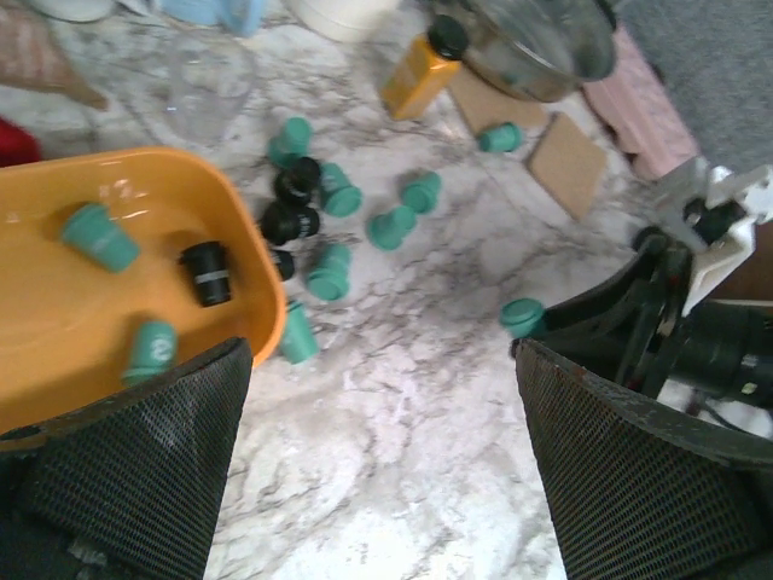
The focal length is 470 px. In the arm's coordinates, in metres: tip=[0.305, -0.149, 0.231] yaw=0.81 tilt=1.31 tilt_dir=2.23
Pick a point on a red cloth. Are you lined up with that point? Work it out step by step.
Red cloth: at (19, 148)
Going straight down, the gripper lands at: (232, 425)
Error right in the image ≈ -0.163 m
Error up in the image ≈ 0.170 m
Image right, in the arm's axes = (cos(yaw), sin(yaw)) = (cos(0.81), sin(0.81)) = (0.689, 0.724)
Image up, in the arm's axes = (-sin(yaw), cos(yaw)) = (-0.724, 0.689)
Move = error right × image right + error up × image up = -0.163 × (0.689, 0.724) + 0.170 × (-0.724, 0.689) = (-0.235, -0.001) m
New position = tip + move = (0.305, -0.149) + (-0.235, -0.001) = (0.070, -0.150) m
Length of the move = √((-0.235)² + (-0.001)²) = 0.235 m
Lined up (within 0.02 m)? 0.235 ≥ 0.02, so no
